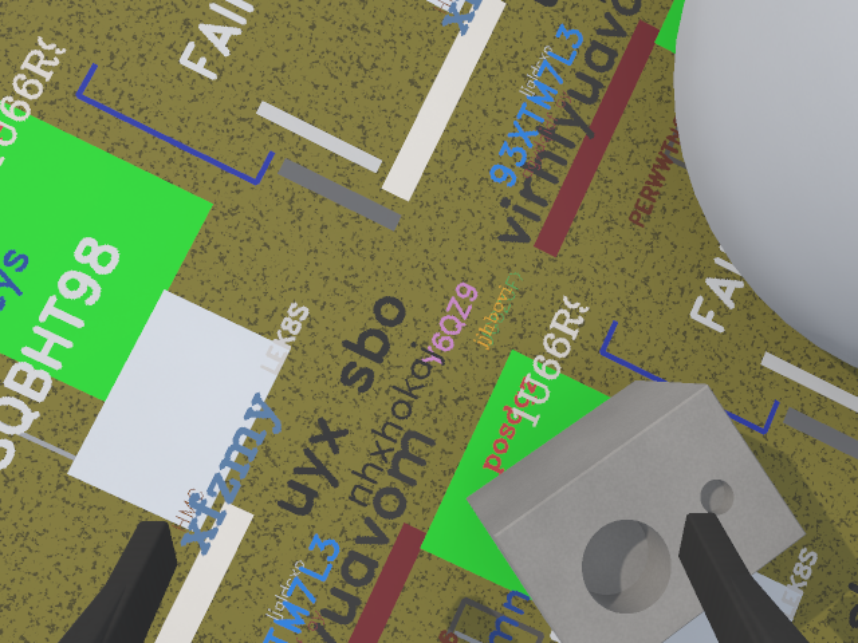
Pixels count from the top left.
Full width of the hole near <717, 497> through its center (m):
0.008 m
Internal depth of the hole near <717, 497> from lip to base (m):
0.004 m
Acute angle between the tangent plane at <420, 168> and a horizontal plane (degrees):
0°
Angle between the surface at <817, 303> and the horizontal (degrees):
76°
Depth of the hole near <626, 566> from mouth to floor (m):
0.013 m
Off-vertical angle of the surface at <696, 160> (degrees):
15°
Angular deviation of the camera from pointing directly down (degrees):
6°
